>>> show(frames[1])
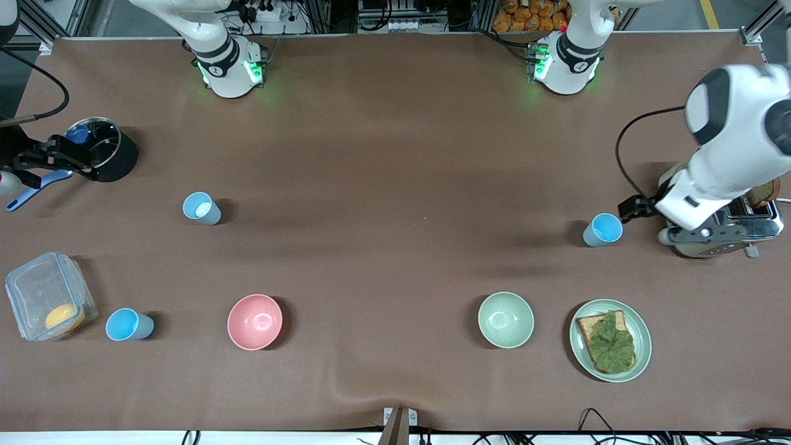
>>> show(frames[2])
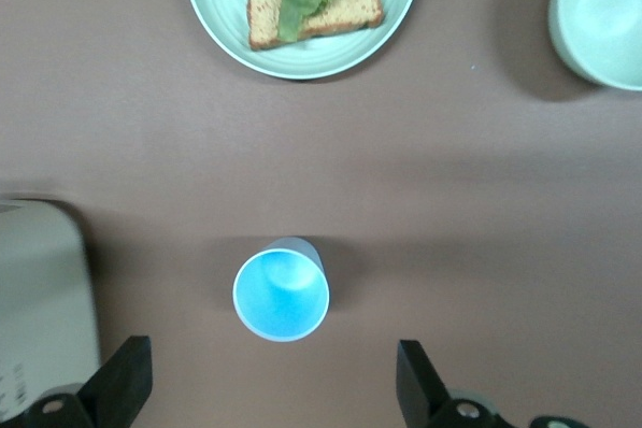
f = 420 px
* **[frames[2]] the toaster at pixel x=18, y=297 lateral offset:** Left by 0.21 m.
